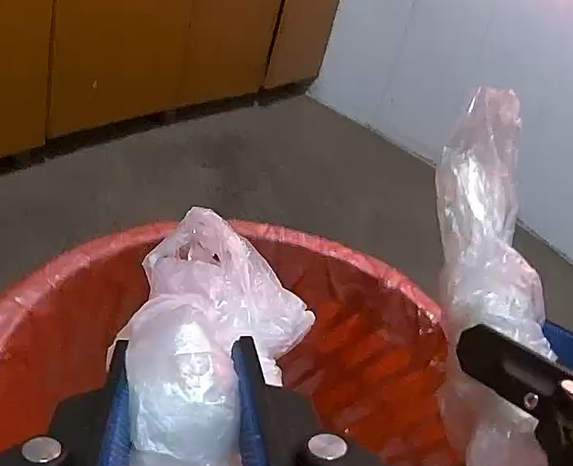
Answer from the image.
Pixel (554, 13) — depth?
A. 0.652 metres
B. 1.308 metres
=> B. 1.308 metres
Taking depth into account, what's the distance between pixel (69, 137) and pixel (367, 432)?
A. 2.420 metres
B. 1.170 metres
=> B. 1.170 metres
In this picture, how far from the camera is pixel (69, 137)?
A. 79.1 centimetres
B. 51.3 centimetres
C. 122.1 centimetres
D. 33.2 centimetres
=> C. 122.1 centimetres
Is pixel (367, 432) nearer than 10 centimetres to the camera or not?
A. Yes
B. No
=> B. No
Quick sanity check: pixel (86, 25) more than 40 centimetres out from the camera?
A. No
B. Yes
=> B. Yes
